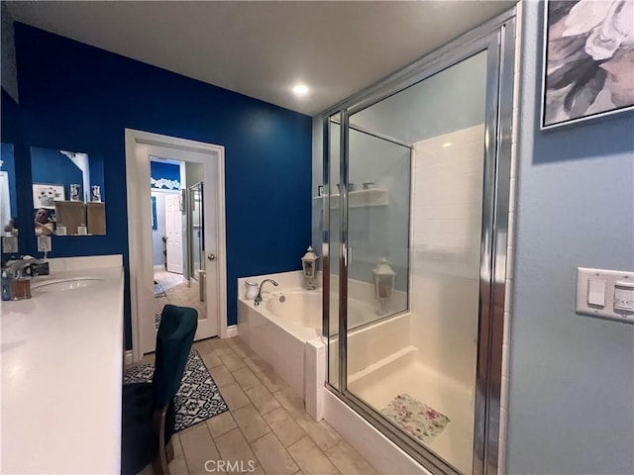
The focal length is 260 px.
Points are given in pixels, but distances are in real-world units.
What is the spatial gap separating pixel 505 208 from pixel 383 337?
1552 mm

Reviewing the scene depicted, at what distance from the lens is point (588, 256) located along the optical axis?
0.84 meters

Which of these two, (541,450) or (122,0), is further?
(122,0)

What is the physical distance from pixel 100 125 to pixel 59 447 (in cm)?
246

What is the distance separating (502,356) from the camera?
3.43ft

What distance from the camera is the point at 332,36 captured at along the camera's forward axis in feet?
5.99

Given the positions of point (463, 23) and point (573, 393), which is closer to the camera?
point (573, 393)

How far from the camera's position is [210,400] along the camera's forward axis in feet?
6.12

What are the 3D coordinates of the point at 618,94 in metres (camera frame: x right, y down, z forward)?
(0.89, -0.42, 0.76)

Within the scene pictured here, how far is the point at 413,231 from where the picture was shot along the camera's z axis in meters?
2.42

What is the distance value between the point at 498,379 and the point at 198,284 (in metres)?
2.79

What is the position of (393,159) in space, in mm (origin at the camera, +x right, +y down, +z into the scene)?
(736, -745, 2467)

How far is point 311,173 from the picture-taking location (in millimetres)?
3359

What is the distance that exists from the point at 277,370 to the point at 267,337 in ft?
0.91

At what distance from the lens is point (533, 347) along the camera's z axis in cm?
97

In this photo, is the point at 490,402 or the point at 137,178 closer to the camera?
the point at 490,402

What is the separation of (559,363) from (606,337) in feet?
0.56

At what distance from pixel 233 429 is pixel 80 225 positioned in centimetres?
195

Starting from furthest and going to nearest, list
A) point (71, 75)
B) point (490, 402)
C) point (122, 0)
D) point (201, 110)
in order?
1. point (201, 110)
2. point (71, 75)
3. point (122, 0)
4. point (490, 402)

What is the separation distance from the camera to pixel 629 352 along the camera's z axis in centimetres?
78

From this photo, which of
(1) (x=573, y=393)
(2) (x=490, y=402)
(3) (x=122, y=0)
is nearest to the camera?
(1) (x=573, y=393)

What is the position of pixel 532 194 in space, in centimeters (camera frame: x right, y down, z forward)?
(81, -16, 97)

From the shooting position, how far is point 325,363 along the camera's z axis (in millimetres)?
1740
